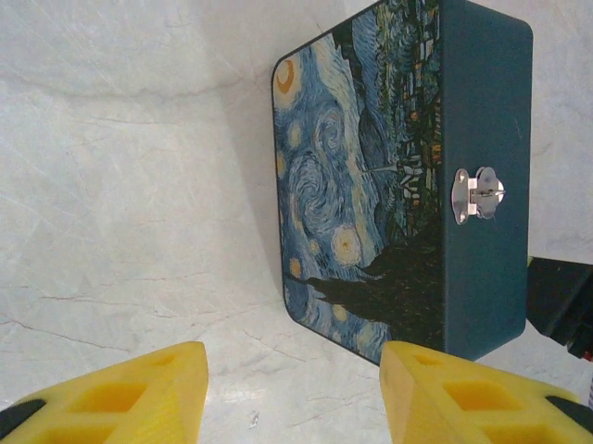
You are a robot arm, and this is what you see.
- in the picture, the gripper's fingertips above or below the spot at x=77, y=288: Below.
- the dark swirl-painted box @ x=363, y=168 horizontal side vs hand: Right.
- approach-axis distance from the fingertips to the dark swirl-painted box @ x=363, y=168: 4.0in.
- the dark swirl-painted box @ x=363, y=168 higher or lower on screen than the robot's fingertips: Higher.
